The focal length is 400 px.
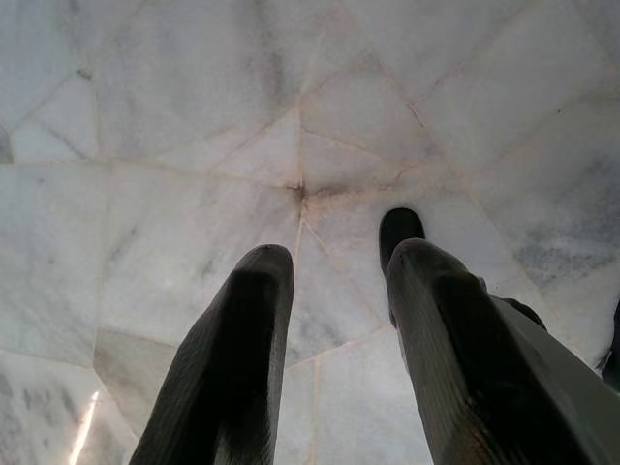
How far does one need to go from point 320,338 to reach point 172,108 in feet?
1.60

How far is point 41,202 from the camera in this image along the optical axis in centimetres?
79.5

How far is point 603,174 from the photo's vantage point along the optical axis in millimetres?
589

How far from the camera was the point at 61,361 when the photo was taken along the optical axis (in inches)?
32.07

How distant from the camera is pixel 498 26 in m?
0.60

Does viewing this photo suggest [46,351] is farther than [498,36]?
Yes

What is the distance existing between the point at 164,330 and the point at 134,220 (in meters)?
0.22

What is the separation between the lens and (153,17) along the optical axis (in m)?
0.70

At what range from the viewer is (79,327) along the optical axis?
0.80 metres

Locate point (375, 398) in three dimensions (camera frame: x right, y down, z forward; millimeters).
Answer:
(103, 283, 678)

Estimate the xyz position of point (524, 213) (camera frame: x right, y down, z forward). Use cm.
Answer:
(32.5, -3.2, 61.1)

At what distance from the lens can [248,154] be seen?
2.245 ft

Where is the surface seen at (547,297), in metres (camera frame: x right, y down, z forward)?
(0.363, 0.099, 0.614)

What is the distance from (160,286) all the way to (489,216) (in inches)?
23.50

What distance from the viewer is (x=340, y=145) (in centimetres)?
65.3

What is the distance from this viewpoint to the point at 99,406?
2.637 feet

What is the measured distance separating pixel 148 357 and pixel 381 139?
0.60 meters

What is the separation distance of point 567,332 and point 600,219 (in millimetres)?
182

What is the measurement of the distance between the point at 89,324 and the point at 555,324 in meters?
0.85

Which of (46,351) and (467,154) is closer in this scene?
(467,154)

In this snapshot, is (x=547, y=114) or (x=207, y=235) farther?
(x=207, y=235)
